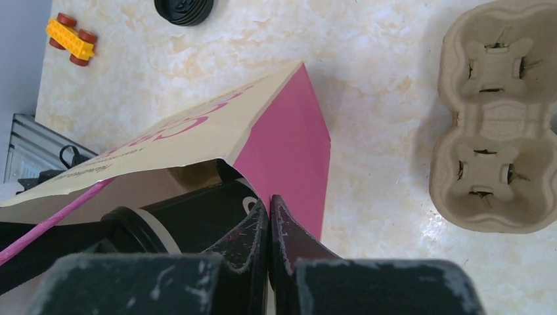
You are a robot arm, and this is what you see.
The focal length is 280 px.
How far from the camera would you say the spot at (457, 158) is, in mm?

305

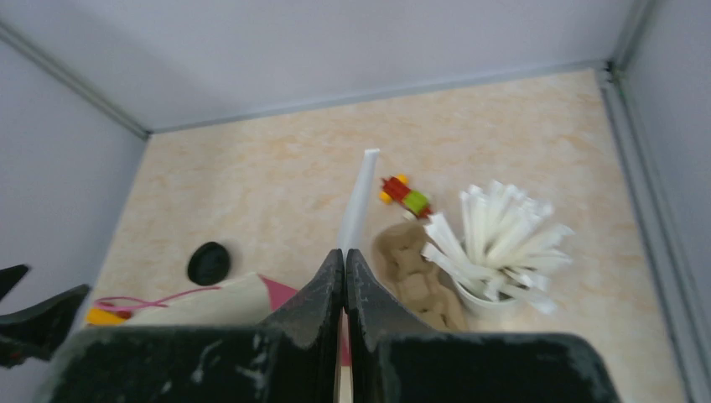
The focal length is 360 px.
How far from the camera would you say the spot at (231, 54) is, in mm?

790

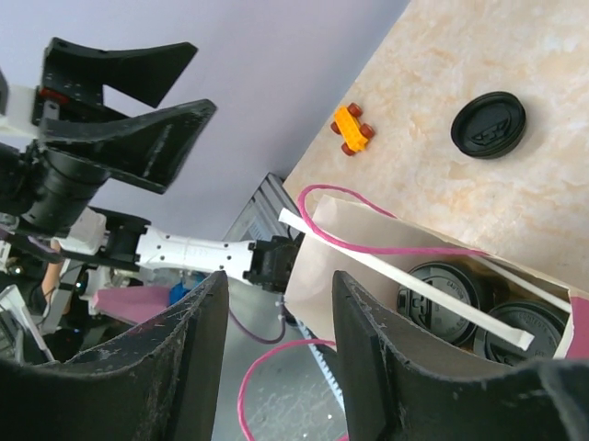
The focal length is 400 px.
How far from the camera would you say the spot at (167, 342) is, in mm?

81

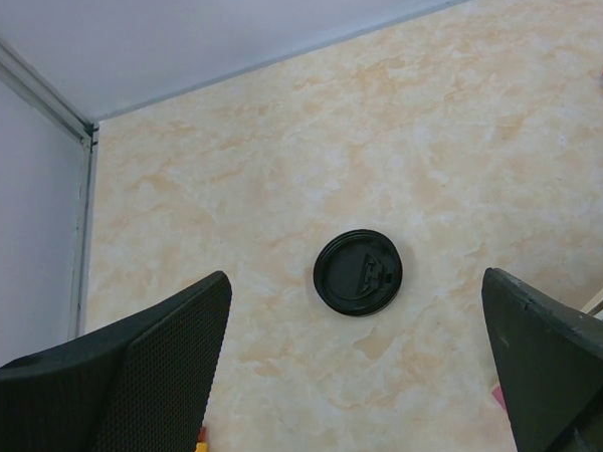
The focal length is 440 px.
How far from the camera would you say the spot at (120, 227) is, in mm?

609

